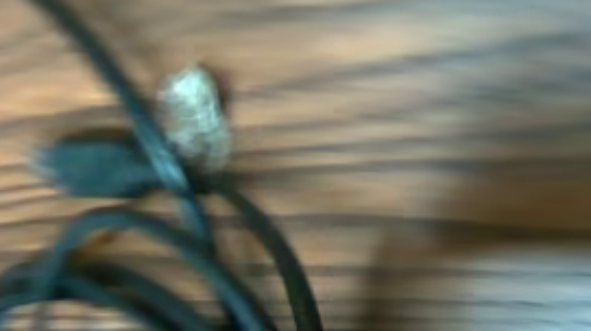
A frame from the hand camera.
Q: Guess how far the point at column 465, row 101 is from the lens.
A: ~10.3 centimeters
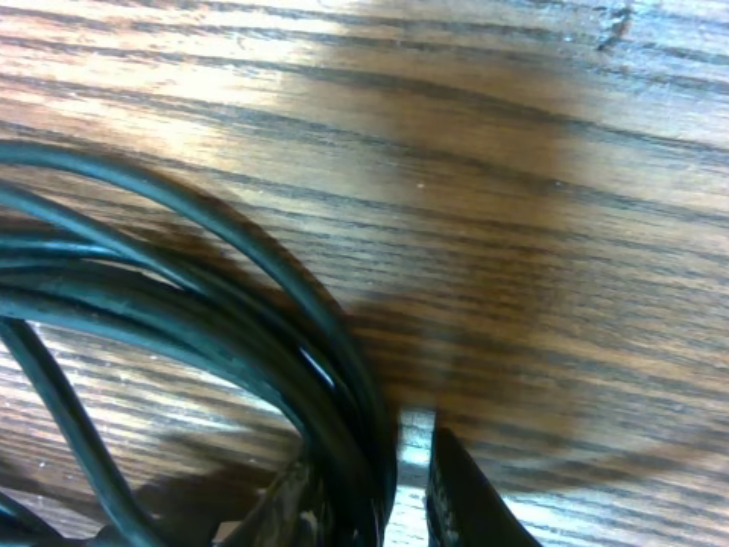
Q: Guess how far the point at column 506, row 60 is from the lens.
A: ~7.3 centimeters
